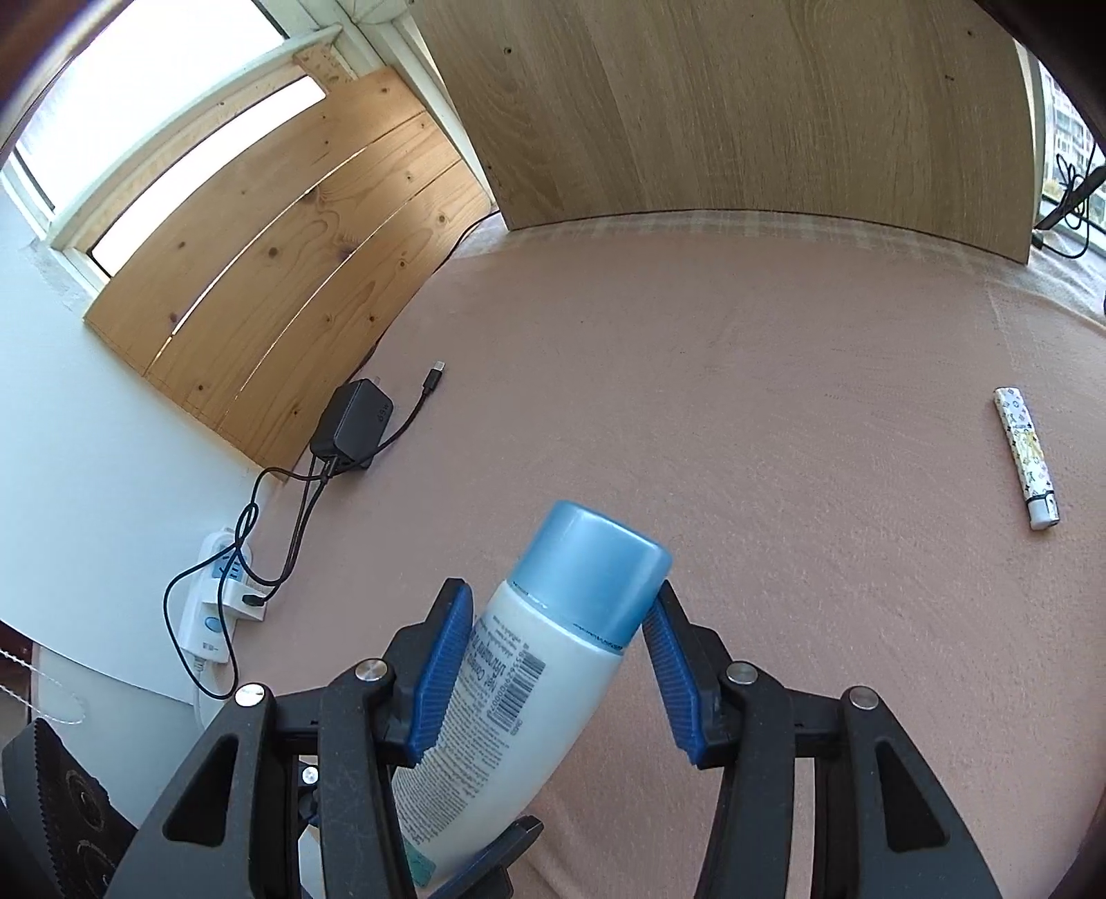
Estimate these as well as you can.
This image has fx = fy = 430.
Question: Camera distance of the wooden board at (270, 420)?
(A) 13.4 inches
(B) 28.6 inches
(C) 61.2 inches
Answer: A

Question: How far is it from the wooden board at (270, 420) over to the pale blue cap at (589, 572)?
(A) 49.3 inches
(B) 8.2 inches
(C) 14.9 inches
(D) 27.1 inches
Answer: C

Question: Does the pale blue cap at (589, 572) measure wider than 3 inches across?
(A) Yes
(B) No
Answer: B

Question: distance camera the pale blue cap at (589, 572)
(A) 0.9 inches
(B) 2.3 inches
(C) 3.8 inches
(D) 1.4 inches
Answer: C

